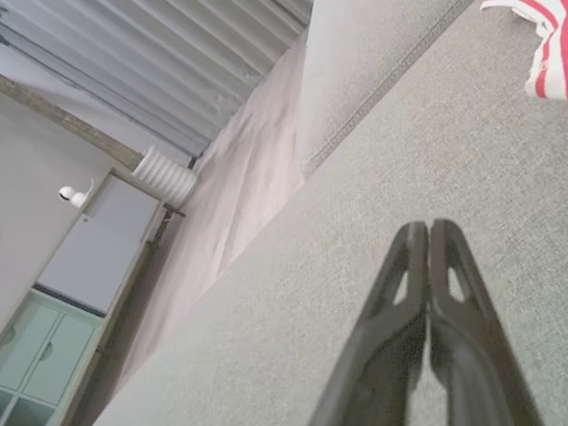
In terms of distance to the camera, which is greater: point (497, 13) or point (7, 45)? point (7, 45)
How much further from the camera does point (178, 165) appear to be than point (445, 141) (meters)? 3.49
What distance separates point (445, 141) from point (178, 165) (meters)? 3.58
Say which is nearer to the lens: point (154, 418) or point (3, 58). point (154, 418)
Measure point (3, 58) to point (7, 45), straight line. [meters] 0.19
